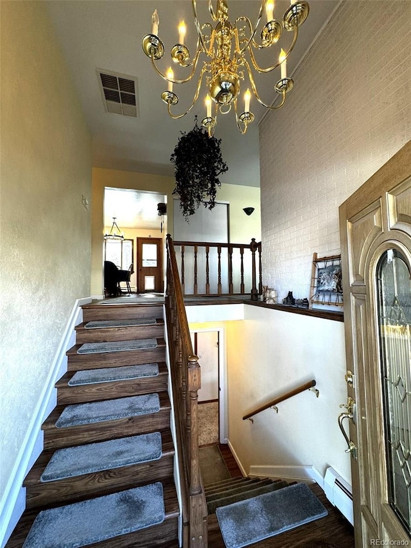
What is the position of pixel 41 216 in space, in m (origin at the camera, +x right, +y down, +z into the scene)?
(-1.29, -0.45, 1.83)

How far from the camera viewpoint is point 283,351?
2533 mm

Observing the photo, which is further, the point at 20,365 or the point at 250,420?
the point at 250,420

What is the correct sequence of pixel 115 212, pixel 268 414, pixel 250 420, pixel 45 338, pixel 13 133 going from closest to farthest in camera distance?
pixel 13 133 → pixel 45 338 → pixel 268 414 → pixel 250 420 → pixel 115 212

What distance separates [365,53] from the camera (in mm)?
1781

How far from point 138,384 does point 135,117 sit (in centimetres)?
356

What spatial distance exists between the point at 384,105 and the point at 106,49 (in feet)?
8.66

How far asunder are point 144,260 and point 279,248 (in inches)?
265

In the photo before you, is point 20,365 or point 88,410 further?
point 88,410

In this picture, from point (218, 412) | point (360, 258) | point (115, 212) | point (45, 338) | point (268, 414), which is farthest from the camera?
point (115, 212)

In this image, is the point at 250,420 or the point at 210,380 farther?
the point at 210,380

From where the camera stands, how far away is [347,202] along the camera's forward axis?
4.32 feet

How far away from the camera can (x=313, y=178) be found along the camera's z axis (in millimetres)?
2396

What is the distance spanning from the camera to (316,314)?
1971 mm

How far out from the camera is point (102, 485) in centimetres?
157

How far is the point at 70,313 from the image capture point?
256 centimetres

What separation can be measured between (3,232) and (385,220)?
1.92 m

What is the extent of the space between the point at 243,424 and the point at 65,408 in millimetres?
3126

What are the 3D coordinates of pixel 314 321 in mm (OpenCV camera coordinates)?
(952, 416, 2037)

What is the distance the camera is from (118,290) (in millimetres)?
5297

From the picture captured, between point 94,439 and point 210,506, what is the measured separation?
107cm

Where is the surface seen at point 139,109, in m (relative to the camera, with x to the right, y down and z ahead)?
(-0.93, -2.29, 3.24)

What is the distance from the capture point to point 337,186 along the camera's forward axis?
209cm
